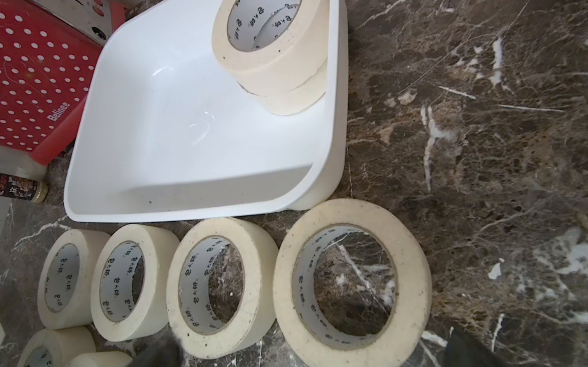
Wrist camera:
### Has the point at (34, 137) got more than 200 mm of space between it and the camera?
yes

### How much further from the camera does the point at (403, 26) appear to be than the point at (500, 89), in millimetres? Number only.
56

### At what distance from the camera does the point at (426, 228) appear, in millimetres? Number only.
207

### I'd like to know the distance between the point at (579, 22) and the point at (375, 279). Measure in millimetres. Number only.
234

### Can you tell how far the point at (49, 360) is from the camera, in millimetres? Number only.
369

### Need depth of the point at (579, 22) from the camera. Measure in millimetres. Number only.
189

